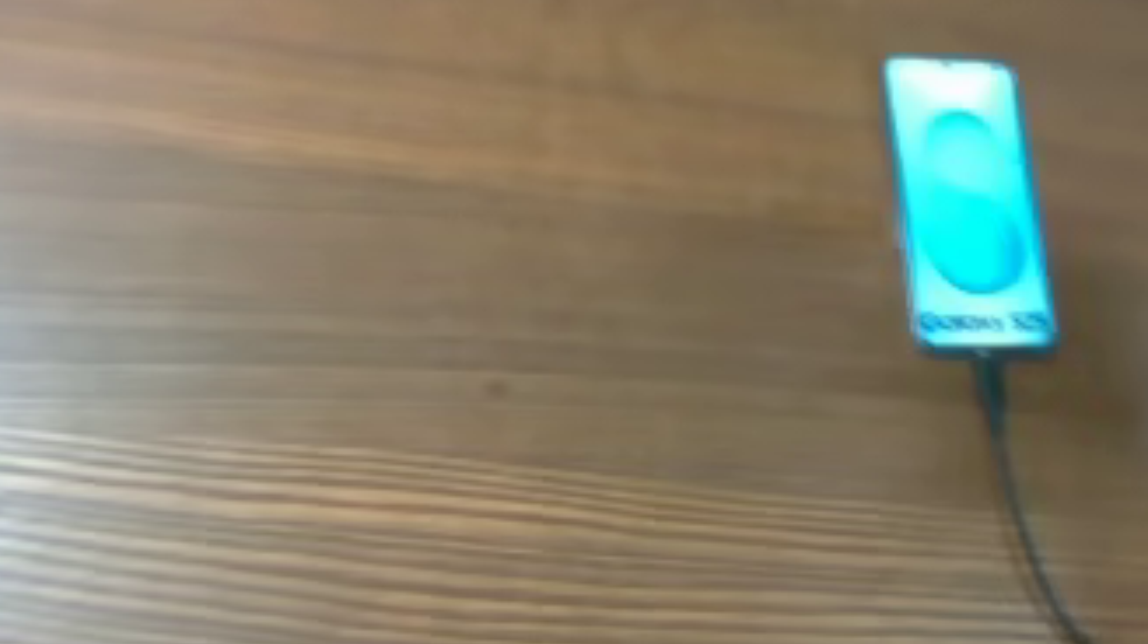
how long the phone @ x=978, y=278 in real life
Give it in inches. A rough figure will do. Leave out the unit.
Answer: 6
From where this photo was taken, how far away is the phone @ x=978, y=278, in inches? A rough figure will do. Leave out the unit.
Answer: 21
